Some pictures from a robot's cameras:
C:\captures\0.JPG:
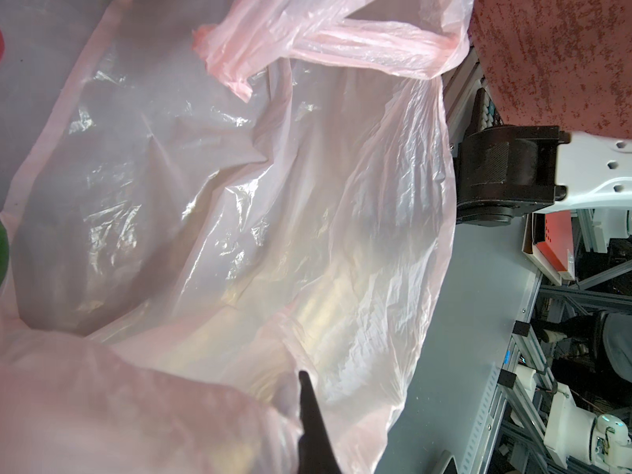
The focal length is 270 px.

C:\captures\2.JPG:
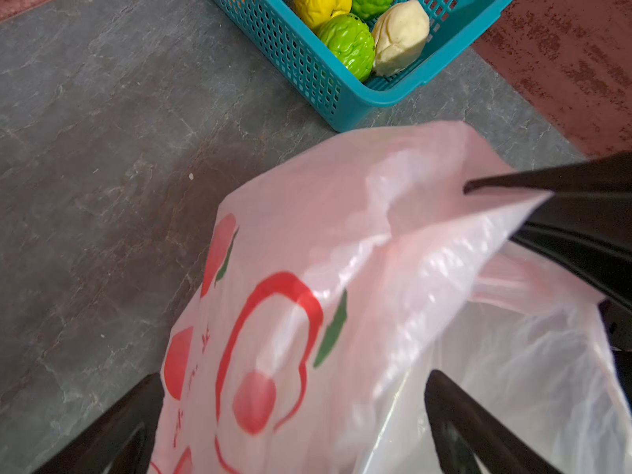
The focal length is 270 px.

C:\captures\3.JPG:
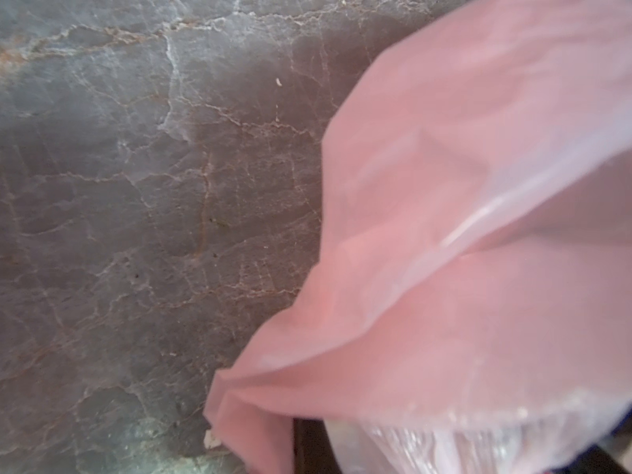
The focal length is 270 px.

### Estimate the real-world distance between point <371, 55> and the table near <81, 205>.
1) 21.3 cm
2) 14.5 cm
2

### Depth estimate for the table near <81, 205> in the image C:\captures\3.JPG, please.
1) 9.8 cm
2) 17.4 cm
1

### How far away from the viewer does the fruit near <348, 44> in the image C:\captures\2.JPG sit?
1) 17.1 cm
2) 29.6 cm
2

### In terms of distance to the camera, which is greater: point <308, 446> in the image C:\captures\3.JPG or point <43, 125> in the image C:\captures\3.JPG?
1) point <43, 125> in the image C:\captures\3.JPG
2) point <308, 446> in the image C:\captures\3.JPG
1

